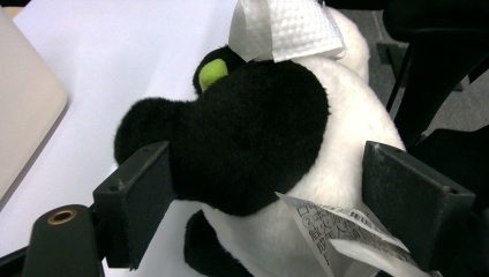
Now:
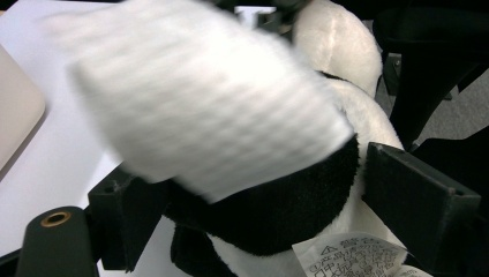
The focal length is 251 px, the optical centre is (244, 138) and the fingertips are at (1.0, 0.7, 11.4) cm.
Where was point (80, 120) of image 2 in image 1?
[99, 111]
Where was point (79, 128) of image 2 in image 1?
[97, 120]
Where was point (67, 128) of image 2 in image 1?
[87, 120]
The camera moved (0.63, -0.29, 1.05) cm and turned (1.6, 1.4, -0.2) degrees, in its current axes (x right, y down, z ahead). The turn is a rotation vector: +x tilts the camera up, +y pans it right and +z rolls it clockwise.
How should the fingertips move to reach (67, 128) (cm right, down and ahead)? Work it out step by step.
Same point in image 1: (87, 120)
Lens distortion: small
With the camera's turn undone = (87, 120) rotated by (-1.6, -1.4, 0.2) degrees = (79, 126)
Disparity in x = 79 − 67 = 12 px
Pixels from centre = 79 − 244 = -165 px
Depth = (focal length × move right − pixels from centre × move ahead) / disparity = (251 × 0.63 − (-165) × 1.05) / 12 = (158.13 − (-173.25)) / 12 = 331.38 / 12 = 27.6 cm
Right of the camera ≈ -19.7 cm
Down from the camera ≈ -1.1 cm
From the fingertips = (right, down, depth) − fingertips = (-19.7, -1.1, 27.6) − (1.0, 0.7, 11.4) = (-20.7, -1.8, 16.2) cm
Between the fingers? no
